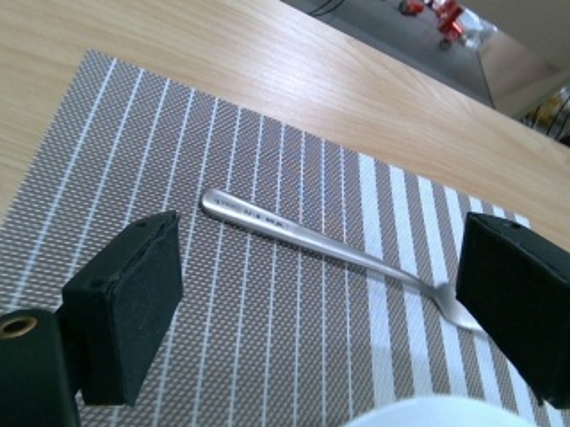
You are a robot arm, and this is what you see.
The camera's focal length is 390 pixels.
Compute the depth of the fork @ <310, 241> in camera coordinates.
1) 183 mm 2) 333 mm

1)

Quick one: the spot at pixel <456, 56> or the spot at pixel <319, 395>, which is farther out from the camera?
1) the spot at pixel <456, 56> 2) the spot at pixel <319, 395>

1)

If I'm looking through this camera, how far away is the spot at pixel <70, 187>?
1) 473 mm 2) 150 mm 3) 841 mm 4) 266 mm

2)

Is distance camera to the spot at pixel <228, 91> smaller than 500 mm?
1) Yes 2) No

1)

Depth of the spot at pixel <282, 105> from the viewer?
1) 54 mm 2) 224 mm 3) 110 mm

2)

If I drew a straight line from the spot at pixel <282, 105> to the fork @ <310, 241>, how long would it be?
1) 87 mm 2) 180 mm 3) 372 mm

1)

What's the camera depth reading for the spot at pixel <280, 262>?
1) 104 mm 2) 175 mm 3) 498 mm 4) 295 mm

2)

